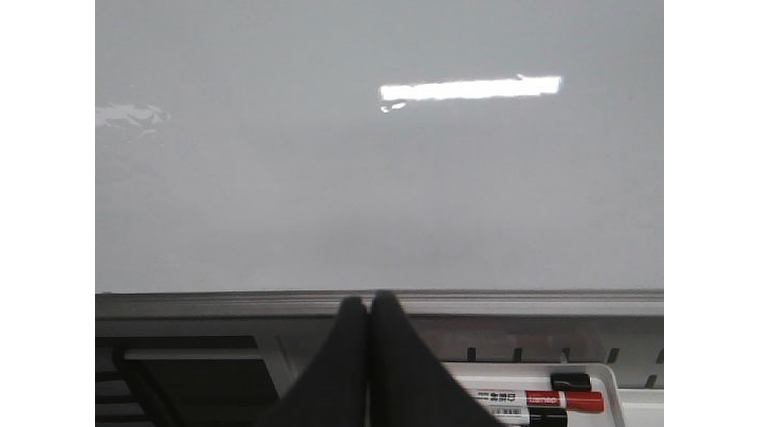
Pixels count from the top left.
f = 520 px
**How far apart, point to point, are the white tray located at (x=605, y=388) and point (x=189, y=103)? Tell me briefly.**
Somewhere around 16.0 inches.

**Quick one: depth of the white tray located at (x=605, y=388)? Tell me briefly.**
Estimated at 18.0 inches.

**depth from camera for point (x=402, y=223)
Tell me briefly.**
Approximately 14.0 inches.

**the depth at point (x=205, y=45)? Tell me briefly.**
About 13.3 inches from the camera.

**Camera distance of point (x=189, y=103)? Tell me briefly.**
Around 13.8 inches.

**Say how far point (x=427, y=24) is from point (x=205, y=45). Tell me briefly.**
Best guess: 5.8 inches.

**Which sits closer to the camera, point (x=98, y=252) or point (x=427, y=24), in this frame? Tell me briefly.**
Closer: point (x=427, y=24)

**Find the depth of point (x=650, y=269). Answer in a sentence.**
Point (x=650, y=269) sits about 13.7 inches away.

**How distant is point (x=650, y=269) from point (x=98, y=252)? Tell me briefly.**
Close to 15.2 inches.

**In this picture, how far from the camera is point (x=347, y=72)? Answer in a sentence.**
It's 13.1 inches away.

